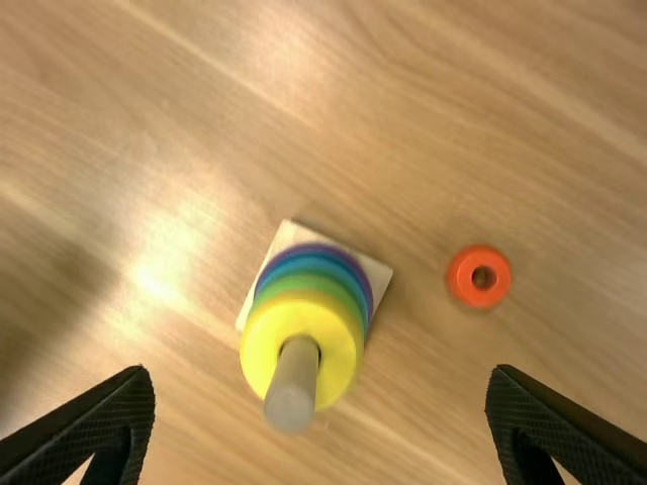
Question: Looking at this photo, what's the depth of the surface at (x=398, y=132) (inches)?
Answer: It's 11.2 inches away.

Question: What's the depth to the surface at (x=378, y=132) (inches)?
Answer: Around 11.2 inches.

Question: What's the z-distance of the surface at (x=611, y=111) from the camera (inches)?
Answer: Maybe 11.0 inches.

Question: How far does the camera sit from the surface at (x=545, y=316) (inches)?
Answer: Its depth is about 11.2 inches.

